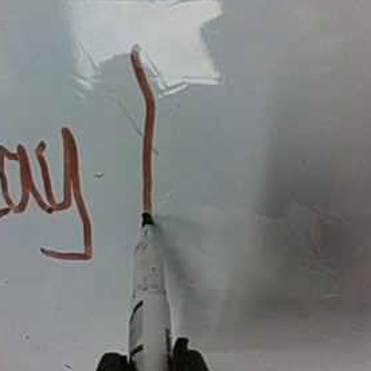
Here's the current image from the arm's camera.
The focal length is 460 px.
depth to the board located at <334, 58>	115 mm.
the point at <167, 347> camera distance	95 mm.
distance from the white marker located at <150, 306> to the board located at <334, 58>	79 mm.
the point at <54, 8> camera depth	121 mm.
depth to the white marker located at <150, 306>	108 mm.
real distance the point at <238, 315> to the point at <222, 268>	20 mm.
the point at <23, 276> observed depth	161 mm.
